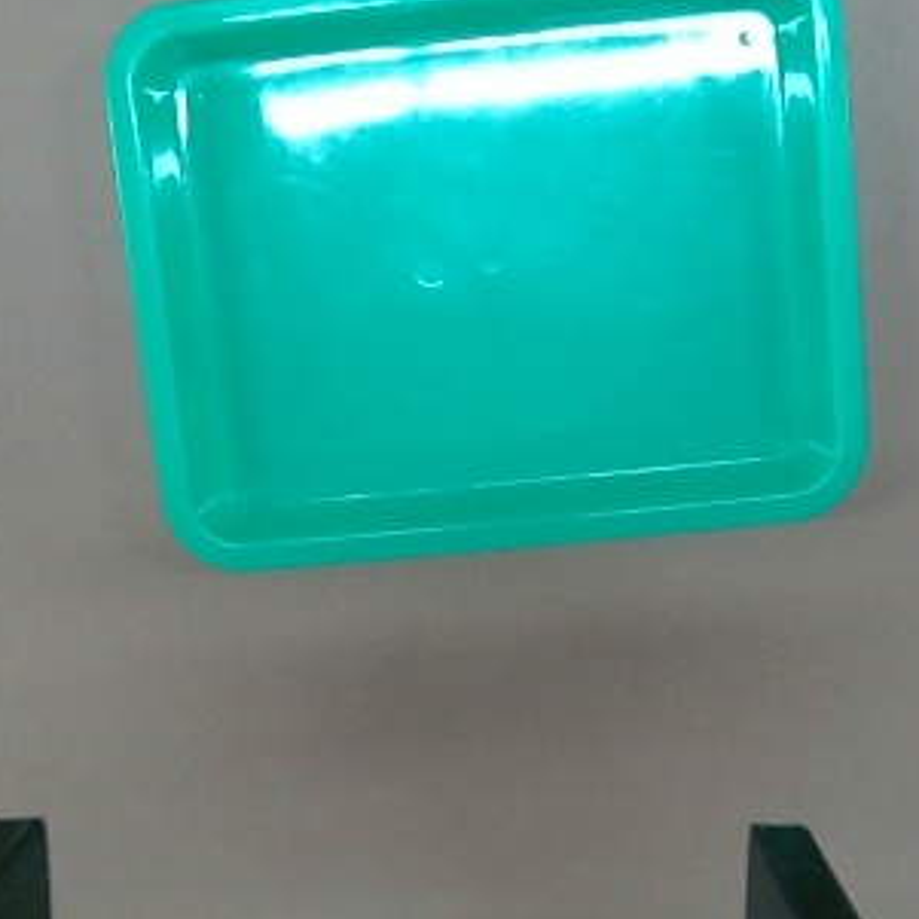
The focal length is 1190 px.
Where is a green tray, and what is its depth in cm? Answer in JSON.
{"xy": [499, 251], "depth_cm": 56.9}
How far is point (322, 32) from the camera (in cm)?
54.4
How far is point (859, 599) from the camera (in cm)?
58.7
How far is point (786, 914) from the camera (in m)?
0.130
